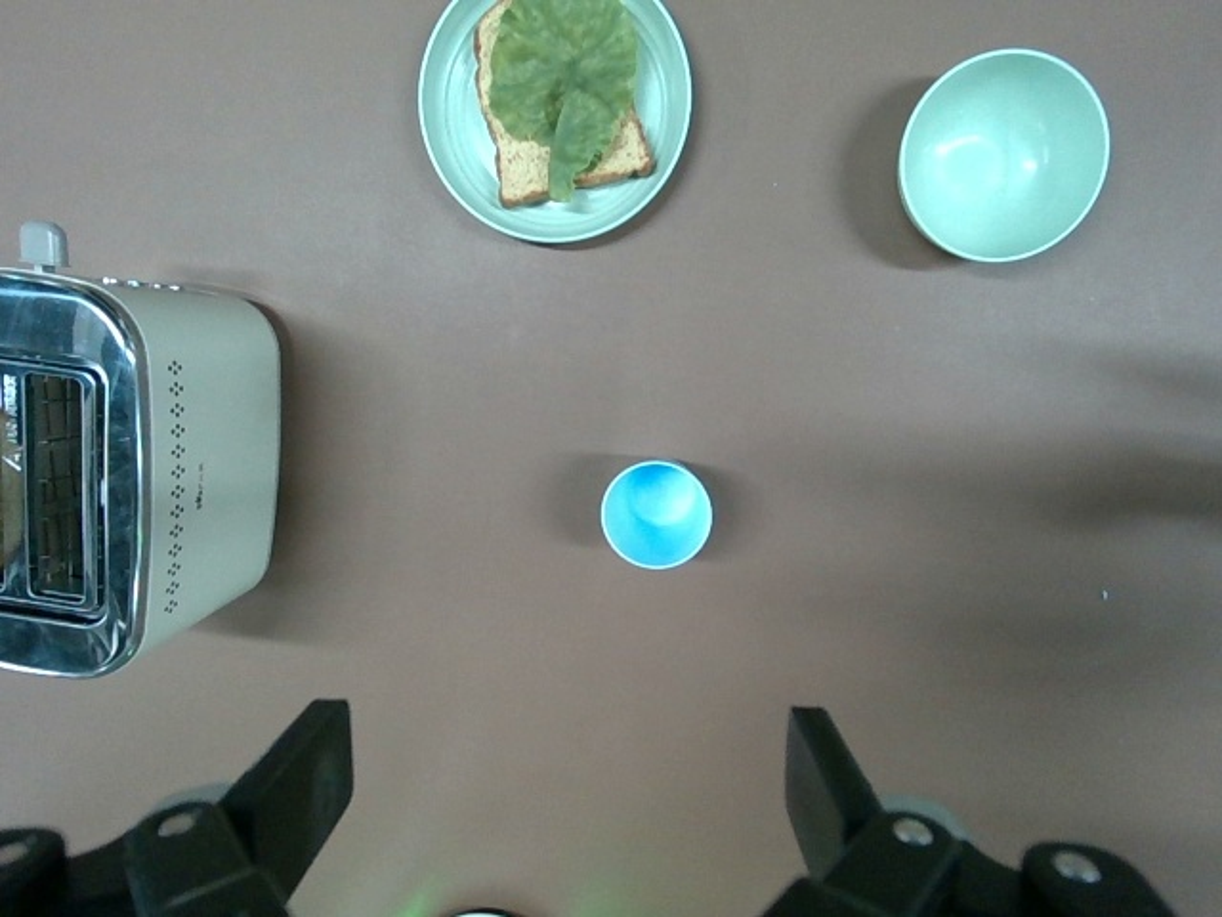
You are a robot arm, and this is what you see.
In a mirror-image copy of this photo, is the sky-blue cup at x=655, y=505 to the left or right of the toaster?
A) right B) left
B
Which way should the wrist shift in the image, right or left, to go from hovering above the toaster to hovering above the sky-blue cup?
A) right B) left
A
